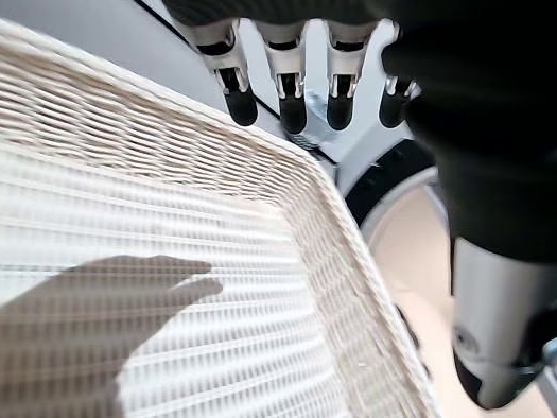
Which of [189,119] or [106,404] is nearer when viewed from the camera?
[106,404]

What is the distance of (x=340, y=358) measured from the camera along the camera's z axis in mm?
305

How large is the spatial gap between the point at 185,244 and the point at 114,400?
11.9cm

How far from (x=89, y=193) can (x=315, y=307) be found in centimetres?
22.1

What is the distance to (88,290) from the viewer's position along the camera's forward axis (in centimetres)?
20.7

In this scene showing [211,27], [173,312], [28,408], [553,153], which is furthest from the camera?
[173,312]

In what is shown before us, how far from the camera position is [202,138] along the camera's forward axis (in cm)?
28.2

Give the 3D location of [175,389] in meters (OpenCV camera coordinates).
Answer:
(-0.063, 0.112, 0.208)

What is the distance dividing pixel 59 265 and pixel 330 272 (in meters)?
0.224

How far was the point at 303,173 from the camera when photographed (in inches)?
13.91

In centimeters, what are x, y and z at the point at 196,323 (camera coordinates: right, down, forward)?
(-5.9, 8.3, 24.3)

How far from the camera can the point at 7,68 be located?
19.8 cm

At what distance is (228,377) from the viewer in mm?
236

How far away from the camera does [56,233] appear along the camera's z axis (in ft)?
0.704

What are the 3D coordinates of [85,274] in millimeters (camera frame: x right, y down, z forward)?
(-118, 40, 212)

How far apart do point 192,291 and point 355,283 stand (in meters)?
0.149

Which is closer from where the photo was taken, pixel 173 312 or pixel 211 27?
pixel 211 27

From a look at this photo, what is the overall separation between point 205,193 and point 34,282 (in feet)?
0.503

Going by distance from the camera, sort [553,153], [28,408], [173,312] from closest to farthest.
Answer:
[553,153]
[28,408]
[173,312]

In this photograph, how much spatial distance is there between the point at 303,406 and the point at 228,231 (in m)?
0.159

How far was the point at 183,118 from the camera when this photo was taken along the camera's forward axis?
0.263 metres

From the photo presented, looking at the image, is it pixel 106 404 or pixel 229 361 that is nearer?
pixel 106 404

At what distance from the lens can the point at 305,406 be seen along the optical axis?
0.262 metres
